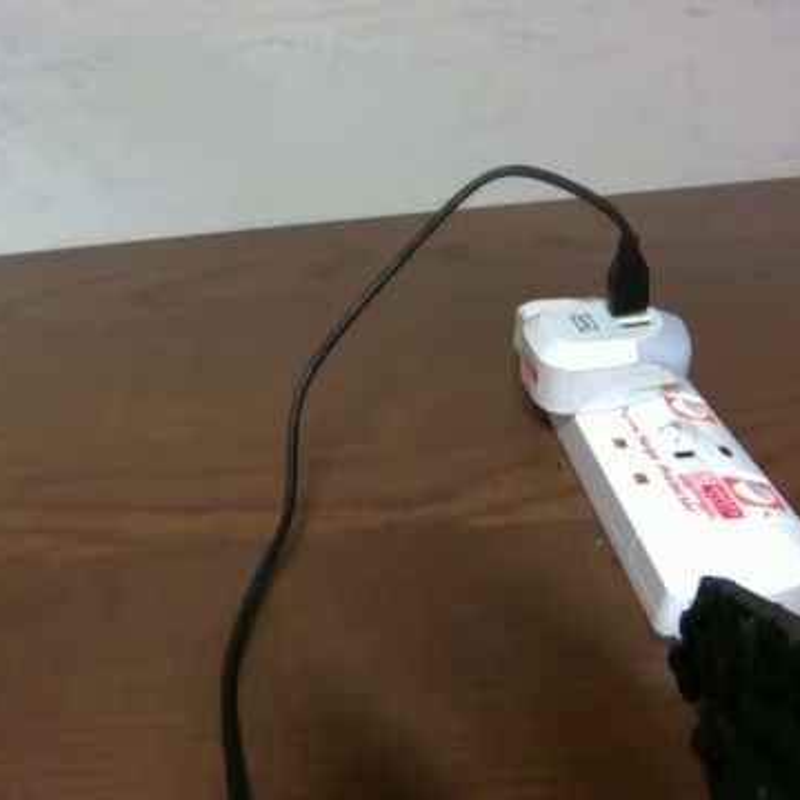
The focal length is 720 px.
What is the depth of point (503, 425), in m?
0.36
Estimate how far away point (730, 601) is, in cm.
8.3
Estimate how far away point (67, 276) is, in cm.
56.5
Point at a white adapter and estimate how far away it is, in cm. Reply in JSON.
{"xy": [701, 521], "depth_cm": 26.6}
